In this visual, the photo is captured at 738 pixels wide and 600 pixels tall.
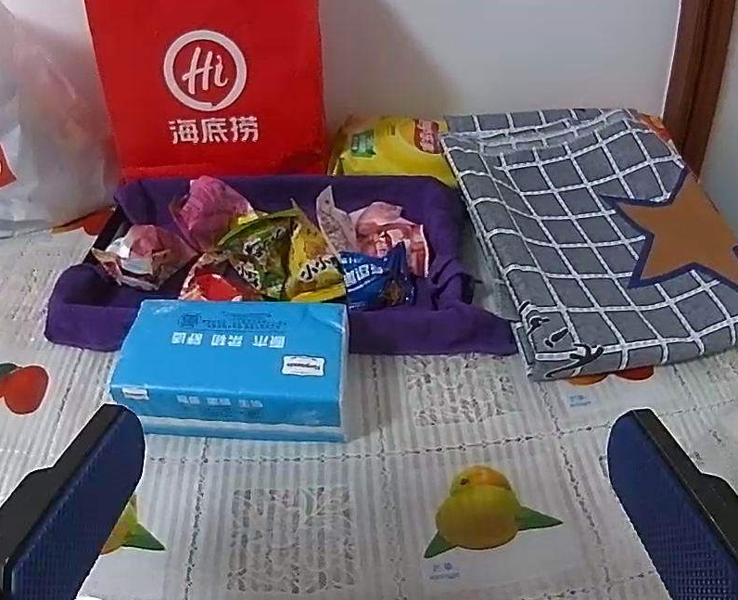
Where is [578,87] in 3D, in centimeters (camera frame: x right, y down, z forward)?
(26.7, -26.6, 65.5)

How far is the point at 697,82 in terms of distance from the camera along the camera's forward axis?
60.8 centimetres

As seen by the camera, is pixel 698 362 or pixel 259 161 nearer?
pixel 698 362

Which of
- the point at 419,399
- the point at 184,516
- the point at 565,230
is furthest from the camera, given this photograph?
the point at 565,230

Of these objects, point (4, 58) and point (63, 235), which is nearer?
point (4, 58)

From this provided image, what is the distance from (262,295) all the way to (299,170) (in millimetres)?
172

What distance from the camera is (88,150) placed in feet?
1.826

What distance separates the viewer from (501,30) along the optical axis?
1.985 ft

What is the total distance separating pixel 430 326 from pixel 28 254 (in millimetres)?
432

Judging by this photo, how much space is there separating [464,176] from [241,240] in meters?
0.215

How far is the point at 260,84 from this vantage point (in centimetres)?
51.1

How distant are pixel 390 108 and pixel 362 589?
54.1 cm

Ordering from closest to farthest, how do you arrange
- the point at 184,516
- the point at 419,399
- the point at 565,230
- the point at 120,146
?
1. the point at 184,516
2. the point at 419,399
3. the point at 565,230
4. the point at 120,146

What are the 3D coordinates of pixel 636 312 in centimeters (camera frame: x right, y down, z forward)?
(21.8, 1.4, 43.2)

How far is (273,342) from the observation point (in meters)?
0.367

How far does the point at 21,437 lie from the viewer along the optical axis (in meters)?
0.369

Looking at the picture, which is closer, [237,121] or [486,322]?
[486,322]

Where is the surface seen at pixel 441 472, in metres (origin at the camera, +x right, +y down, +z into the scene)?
(0.047, 0.113, 0.361)

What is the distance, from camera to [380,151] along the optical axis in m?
0.593

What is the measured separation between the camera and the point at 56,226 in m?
0.575

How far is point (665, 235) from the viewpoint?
49.6cm

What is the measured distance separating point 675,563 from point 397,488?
0.285m

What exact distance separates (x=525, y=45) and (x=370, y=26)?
18.9cm
